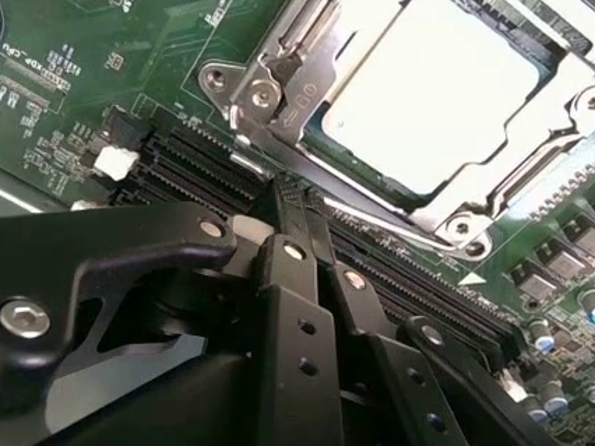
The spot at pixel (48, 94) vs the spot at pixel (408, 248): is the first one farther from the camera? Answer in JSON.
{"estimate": false}
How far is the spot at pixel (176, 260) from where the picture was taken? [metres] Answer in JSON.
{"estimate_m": 0.099}
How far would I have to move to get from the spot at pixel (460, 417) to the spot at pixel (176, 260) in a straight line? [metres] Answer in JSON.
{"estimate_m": 0.060}
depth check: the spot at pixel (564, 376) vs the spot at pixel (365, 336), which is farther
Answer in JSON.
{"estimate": "spot at pixel (564, 376)"}
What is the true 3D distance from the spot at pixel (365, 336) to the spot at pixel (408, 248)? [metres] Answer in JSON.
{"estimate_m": 0.079}
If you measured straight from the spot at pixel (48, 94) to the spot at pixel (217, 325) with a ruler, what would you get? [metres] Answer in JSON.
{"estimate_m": 0.089}
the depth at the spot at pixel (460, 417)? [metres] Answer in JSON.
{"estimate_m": 0.104}
